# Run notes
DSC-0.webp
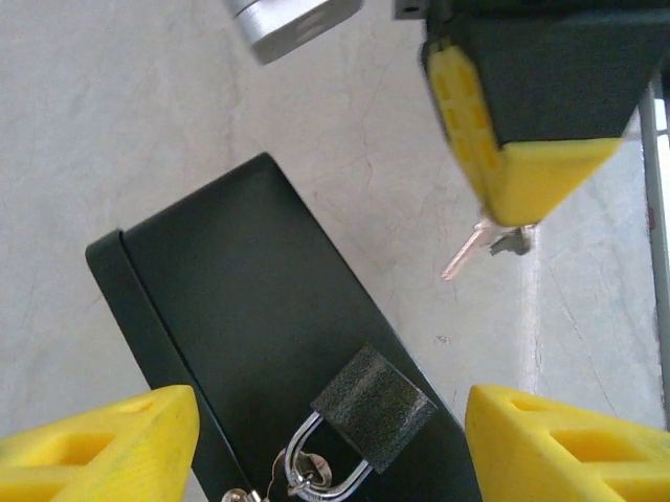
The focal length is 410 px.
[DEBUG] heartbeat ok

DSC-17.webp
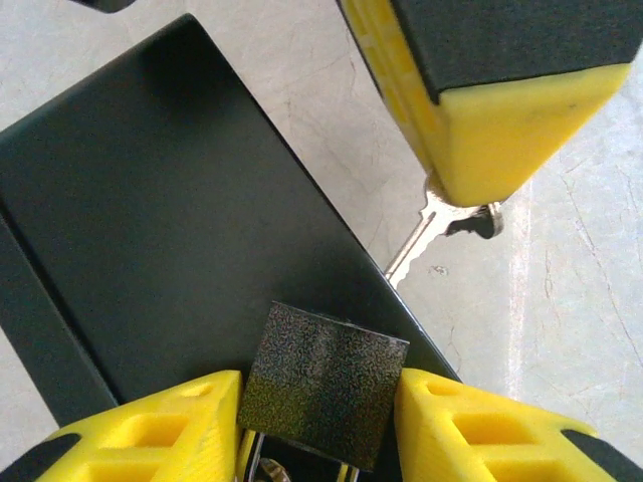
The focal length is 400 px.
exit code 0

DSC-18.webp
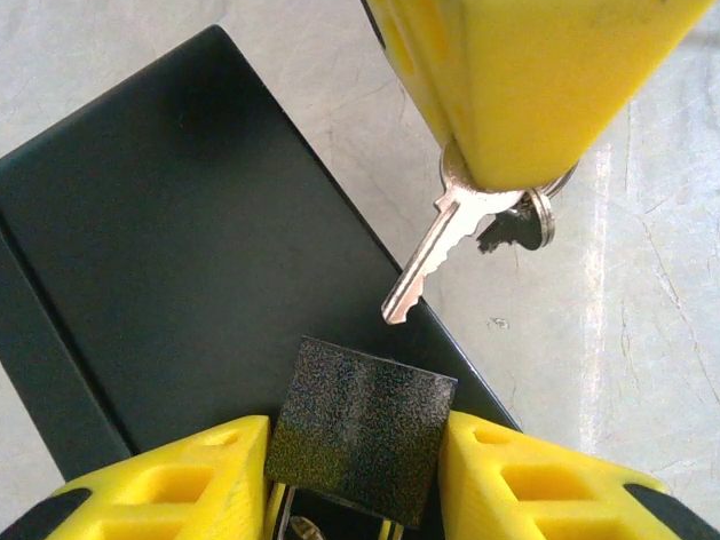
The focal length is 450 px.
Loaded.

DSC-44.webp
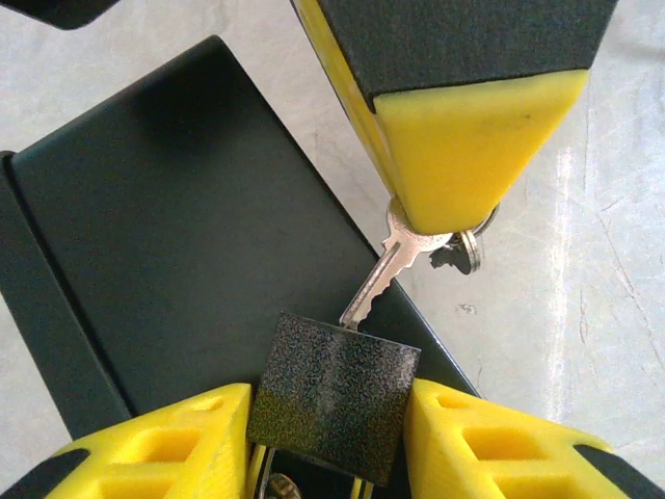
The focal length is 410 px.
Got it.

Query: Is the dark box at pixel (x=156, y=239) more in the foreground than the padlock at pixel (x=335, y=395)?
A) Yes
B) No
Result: B)
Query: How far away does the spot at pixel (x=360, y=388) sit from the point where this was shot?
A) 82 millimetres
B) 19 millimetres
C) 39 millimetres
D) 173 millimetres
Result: A)
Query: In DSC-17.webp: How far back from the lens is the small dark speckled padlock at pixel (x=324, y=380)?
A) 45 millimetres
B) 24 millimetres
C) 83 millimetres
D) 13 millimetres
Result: C)
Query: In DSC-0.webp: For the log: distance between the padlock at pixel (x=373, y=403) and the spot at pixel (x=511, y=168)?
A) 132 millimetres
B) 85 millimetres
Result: B)
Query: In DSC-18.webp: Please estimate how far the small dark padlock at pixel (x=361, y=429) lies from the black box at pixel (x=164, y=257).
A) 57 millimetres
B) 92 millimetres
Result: A)
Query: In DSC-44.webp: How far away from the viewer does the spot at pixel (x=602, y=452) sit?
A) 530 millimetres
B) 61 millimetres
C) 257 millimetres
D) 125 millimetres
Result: B)
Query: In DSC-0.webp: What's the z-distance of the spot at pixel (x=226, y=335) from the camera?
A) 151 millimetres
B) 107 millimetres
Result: A)
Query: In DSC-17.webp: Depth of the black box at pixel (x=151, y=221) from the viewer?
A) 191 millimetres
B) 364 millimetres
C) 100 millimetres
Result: C)
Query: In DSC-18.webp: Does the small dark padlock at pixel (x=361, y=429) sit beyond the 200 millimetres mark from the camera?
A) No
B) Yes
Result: A)
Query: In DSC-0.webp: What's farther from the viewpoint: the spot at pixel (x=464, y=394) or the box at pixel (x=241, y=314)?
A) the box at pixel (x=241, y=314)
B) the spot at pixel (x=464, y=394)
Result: B)
